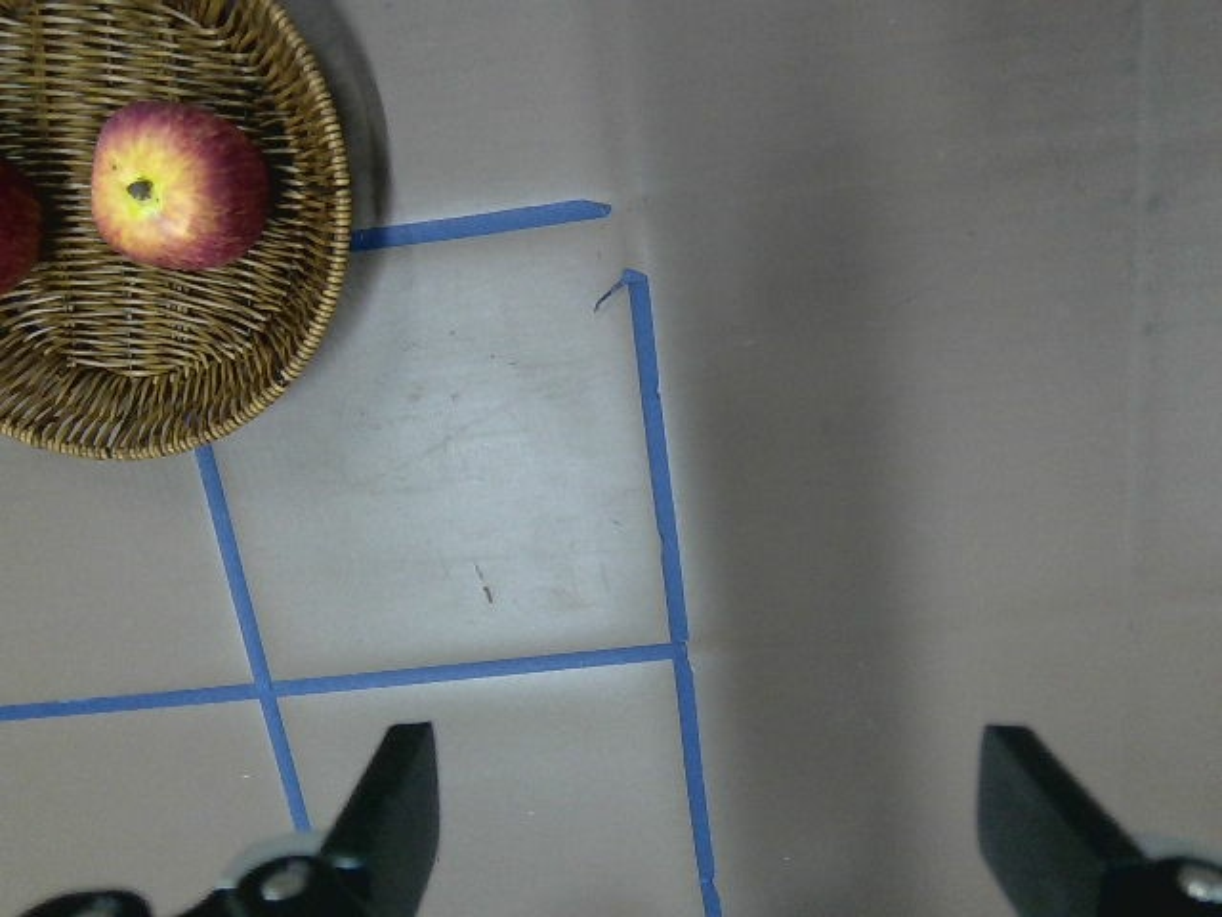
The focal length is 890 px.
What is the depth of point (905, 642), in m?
0.486
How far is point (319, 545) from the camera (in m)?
0.483
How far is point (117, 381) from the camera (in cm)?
44.9
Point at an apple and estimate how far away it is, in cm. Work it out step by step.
Location: (180, 176)
Endpoints: (180, 104), (180, 268)
Span in pixels = 268 - 104 = 164 px
Real span ≈ 6.8 cm
Depth = focal length * real span / span in pixels = 890 * 6.8 / 164 = 36.9 cm
